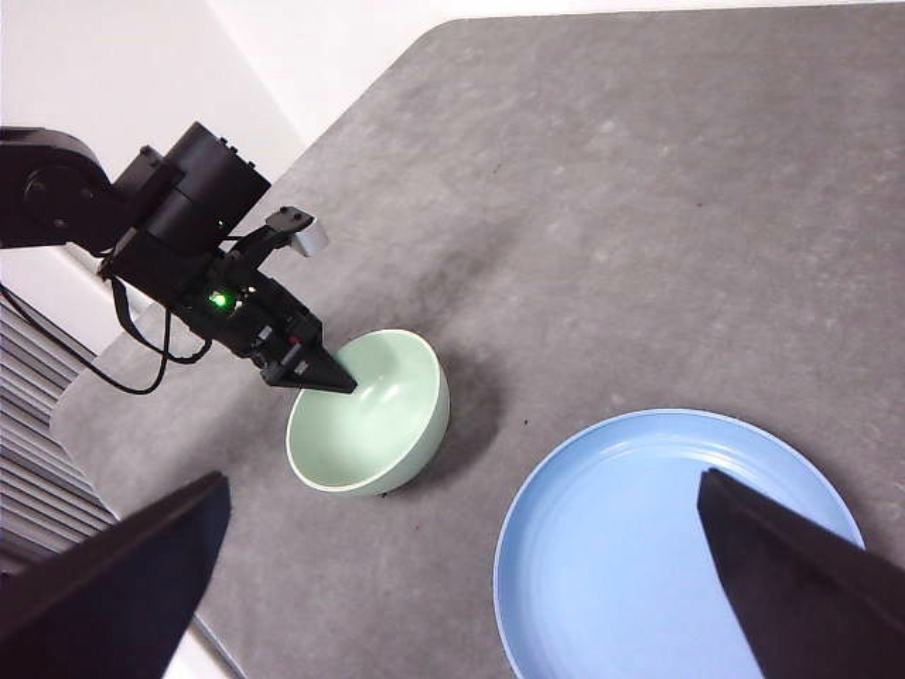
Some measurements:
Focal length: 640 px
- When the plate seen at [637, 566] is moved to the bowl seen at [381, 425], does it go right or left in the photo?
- Left.
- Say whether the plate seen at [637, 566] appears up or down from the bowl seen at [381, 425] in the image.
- Down.
